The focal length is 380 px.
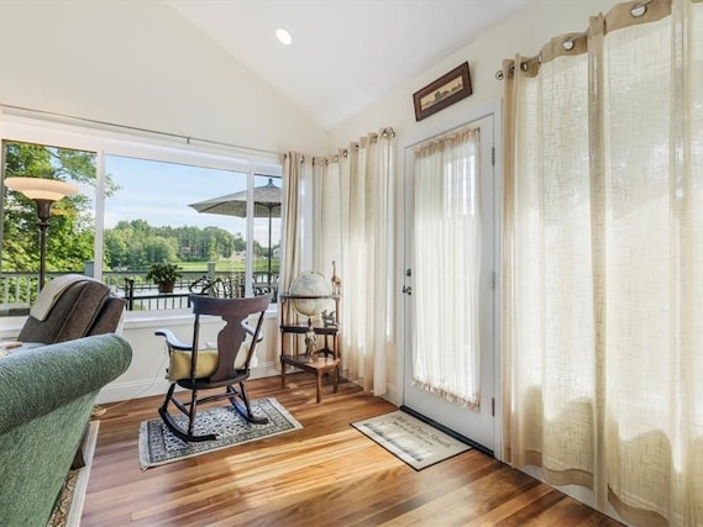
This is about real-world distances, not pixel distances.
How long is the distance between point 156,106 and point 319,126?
5.25 ft

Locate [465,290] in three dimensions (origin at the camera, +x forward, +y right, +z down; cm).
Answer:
(252, 76, 18)

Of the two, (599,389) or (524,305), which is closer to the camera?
(599,389)

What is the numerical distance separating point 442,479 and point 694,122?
1964 mm

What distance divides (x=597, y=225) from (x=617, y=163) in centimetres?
28

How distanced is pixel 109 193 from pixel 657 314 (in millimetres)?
3897

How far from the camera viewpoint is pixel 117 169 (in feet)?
10.9

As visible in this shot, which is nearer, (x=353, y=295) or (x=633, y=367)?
(x=633, y=367)

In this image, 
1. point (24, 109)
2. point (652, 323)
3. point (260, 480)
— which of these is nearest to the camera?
point (652, 323)

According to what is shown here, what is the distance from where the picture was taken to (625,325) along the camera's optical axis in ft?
5.46

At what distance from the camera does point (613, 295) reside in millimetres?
1710

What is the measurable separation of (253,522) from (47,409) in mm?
1330

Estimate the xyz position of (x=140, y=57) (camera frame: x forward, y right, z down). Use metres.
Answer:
(3.23, -1.83, -1.79)

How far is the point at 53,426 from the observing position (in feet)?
2.69

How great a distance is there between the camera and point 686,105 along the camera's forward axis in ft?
4.72

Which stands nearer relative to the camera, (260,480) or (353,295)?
(260,480)

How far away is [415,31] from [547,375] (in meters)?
2.32

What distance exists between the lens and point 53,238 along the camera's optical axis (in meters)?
3.07

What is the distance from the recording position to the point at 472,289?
2461mm

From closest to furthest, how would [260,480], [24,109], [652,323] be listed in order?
[652,323] → [260,480] → [24,109]

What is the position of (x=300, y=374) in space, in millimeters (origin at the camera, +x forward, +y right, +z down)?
(3899, -528, 1156)

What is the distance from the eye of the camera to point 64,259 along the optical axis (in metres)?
3.12

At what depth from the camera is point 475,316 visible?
2.45m
